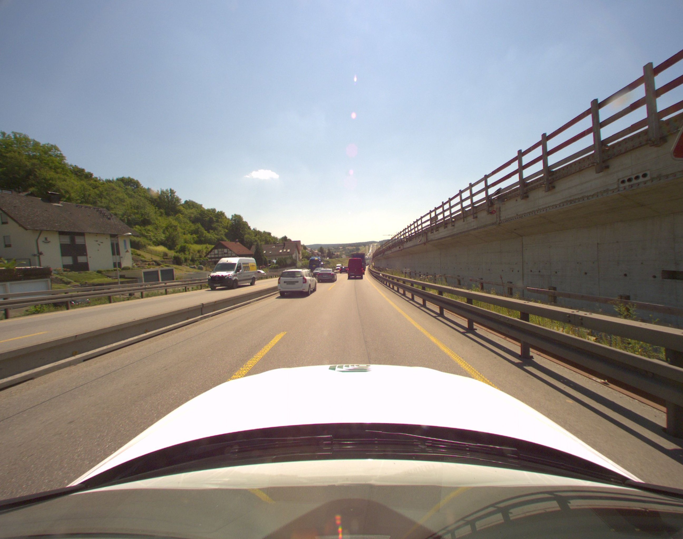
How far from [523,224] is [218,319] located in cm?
1135

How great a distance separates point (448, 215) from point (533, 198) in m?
7.13

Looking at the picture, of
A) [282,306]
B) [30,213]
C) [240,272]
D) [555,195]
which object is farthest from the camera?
[30,213]

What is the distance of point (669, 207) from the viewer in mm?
5679

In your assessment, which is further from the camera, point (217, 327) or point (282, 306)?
point (282, 306)

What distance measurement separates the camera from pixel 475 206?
40.8ft

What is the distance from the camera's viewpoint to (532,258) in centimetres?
1029

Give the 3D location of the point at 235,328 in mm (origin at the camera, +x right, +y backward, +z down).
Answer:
(-2890, -6676, 1572)

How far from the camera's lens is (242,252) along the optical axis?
76.5 meters

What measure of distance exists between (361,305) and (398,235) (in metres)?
23.3

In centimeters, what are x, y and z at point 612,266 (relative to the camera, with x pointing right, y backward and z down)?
(746, -717, -5)

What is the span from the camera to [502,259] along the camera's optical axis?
12330 millimetres

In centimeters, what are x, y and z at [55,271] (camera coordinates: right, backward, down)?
(-3621, -3185, 41)

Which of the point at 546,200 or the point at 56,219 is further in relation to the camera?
the point at 56,219

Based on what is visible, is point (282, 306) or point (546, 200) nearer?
point (546, 200)

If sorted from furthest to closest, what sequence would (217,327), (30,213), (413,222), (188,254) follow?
(188,254), (30,213), (413,222), (217,327)

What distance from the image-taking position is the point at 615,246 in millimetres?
7053

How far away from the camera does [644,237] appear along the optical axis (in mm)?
6350

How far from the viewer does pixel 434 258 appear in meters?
22.5

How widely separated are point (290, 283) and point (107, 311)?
7523 mm

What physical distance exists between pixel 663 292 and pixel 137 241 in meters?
79.3

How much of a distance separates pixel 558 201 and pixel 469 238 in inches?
261

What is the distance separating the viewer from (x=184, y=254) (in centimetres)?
6956
